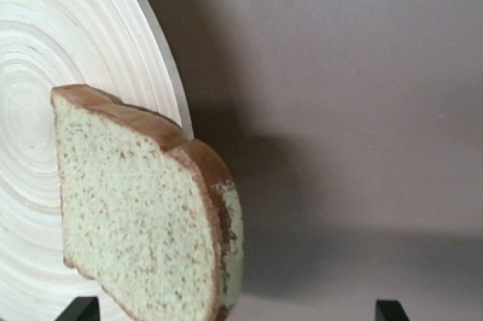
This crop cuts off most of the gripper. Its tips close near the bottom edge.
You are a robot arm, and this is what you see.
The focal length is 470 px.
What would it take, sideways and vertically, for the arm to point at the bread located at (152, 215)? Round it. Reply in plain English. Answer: Needs 4 cm to the left and 2 cm up to point at the bread located at (152, 215).
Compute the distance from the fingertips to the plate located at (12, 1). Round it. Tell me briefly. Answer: About 24 cm straight-line.
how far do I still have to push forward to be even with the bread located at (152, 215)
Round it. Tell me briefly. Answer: About 6 cm, forward only.
